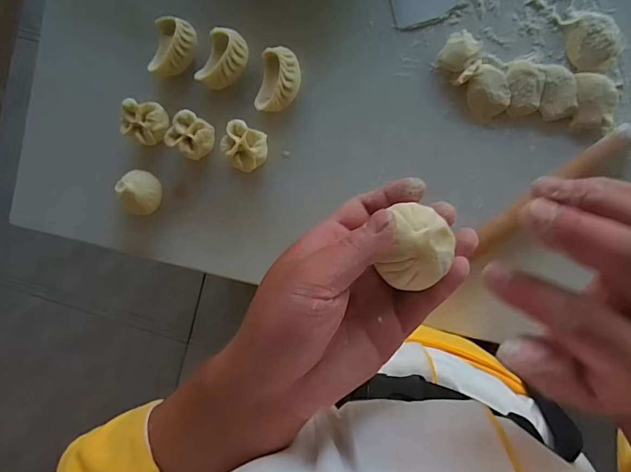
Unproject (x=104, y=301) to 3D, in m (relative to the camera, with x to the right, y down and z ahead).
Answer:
(-0.721, 0.224, 1.473)

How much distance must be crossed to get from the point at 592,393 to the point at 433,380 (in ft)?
0.46

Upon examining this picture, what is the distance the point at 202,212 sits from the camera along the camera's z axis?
0.49 metres

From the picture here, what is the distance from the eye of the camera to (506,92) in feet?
1.46

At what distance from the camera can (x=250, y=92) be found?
48.2cm

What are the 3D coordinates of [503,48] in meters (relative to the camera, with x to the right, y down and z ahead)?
(0.199, -0.198, 0.455)

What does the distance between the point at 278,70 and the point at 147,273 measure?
1227 mm

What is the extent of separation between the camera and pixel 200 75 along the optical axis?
459 millimetres

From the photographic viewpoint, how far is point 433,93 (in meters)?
0.46

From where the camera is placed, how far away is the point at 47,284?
4.776ft

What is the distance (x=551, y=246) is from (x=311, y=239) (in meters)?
0.12

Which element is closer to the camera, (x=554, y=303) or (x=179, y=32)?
(x=554, y=303)

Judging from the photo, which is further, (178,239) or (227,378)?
(178,239)

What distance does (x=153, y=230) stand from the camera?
0.49m

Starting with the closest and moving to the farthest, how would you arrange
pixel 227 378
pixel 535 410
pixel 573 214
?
pixel 573 214, pixel 227 378, pixel 535 410

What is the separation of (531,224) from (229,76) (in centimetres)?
38.3

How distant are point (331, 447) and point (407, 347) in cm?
13.4

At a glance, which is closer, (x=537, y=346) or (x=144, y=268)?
(x=537, y=346)

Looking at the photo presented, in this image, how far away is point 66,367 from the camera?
146.1 centimetres

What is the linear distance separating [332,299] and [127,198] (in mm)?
342

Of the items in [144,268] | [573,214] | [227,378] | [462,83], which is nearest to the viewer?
[573,214]

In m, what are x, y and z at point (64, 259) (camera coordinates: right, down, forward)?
(-0.849, 0.080, 1.456)

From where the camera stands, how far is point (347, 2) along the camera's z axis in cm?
47.1
